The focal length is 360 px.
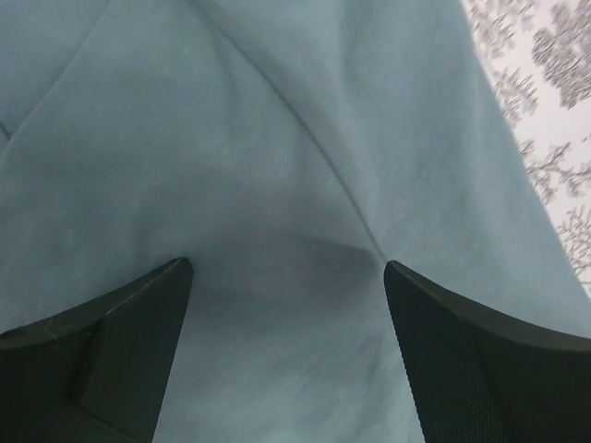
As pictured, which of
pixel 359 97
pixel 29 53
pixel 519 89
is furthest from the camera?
pixel 519 89

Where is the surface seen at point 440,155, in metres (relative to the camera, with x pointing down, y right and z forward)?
(-0.032, 0.071, 0.168)

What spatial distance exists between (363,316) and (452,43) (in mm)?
130

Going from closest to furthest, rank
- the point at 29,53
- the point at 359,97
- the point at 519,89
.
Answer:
the point at 29,53 < the point at 359,97 < the point at 519,89

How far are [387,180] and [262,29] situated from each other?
81 mm

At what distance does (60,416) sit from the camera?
0.068m

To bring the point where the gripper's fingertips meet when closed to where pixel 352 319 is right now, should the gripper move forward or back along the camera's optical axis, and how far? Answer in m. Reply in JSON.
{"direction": "forward", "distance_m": 0.019}

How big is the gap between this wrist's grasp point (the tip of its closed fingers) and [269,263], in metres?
0.009

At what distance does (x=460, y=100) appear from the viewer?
16.6 centimetres

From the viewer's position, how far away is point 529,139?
0.624ft

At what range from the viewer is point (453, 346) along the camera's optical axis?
0.086 metres

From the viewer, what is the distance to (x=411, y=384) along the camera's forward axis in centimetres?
11.7

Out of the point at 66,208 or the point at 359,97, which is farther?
the point at 359,97

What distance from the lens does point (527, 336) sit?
0.072 m

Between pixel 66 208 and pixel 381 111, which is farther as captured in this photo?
pixel 381 111

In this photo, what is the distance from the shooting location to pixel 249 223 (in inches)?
5.86

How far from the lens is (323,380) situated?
170 mm

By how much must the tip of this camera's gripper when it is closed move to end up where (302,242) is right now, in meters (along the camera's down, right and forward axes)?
(-0.010, 0.007, 0.007)

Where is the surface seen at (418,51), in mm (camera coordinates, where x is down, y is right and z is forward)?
(-76, 57, 158)

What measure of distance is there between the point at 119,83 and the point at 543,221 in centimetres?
22.3

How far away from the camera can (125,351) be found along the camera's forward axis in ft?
0.303

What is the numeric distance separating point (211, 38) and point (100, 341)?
0.113m

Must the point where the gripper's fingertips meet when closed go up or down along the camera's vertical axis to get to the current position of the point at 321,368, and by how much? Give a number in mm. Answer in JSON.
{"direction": "down", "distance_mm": 49}

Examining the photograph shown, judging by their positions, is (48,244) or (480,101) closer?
(48,244)

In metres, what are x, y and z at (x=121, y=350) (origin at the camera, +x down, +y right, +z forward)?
(0.032, -0.042, 0.091)

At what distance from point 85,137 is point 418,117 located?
0.453 ft

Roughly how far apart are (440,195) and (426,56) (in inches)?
2.47
